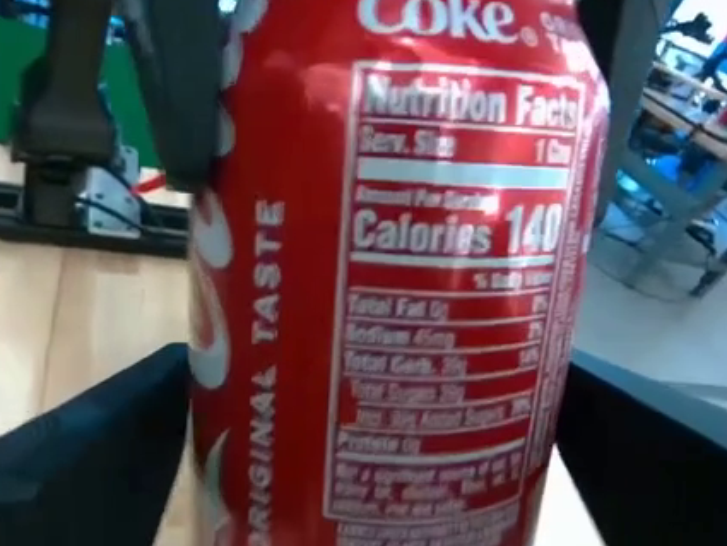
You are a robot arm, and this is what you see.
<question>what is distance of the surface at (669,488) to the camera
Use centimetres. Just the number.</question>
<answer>7.6</answer>
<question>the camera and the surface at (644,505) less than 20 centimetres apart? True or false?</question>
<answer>true</answer>
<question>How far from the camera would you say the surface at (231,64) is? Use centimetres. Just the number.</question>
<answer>7.1</answer>
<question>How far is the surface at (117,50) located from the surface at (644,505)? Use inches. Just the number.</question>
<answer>61.9</answer>
